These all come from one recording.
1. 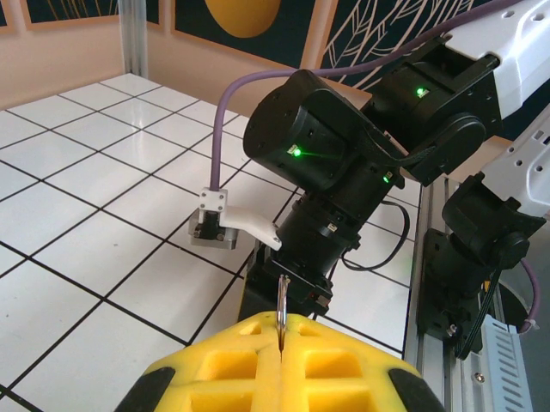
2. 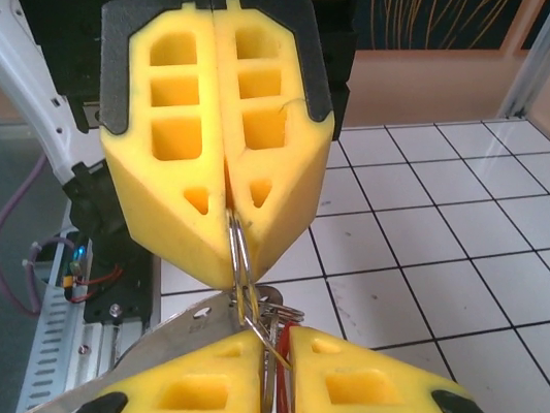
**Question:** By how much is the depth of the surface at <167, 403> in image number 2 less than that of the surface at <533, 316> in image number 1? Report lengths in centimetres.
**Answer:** 35.5 centimetres.

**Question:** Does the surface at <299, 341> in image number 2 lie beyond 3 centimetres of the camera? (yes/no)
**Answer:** Yes.

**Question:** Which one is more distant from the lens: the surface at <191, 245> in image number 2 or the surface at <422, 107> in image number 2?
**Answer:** The surface at <422, 107> in image number 2.

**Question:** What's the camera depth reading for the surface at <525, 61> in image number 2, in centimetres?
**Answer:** 79.8 centimetres.

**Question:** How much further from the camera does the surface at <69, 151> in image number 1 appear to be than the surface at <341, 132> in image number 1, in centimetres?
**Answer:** 29.0 centimetres.

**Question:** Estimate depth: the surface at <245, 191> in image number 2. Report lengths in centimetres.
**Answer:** 8.3 centimetres.

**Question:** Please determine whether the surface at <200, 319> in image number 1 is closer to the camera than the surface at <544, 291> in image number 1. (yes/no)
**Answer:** Yes.

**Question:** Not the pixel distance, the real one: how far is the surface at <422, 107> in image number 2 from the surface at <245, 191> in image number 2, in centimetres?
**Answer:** 82.4 centimetres.

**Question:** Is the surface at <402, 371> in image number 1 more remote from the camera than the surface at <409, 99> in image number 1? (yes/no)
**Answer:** No.

